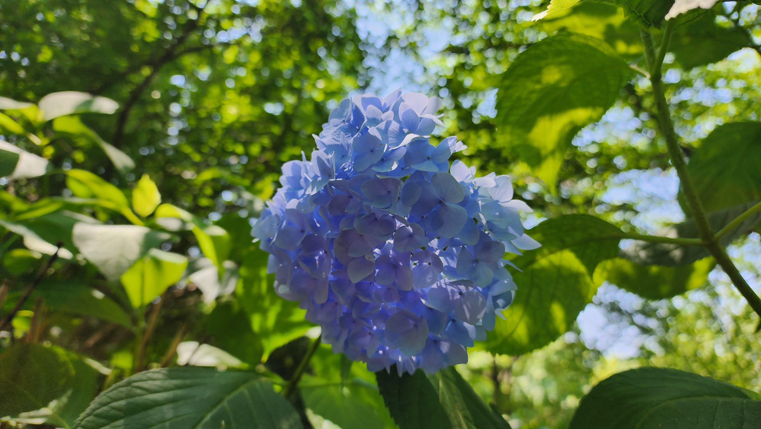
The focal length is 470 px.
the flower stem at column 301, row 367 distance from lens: 31.4 cm
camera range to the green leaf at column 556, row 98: 34.6 cm
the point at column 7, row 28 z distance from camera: 37.0 cm
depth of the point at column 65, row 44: 41.9 cm
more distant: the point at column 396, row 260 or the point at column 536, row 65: The point at column 536, row 65
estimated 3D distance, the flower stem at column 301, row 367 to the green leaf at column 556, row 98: 26.4 cm
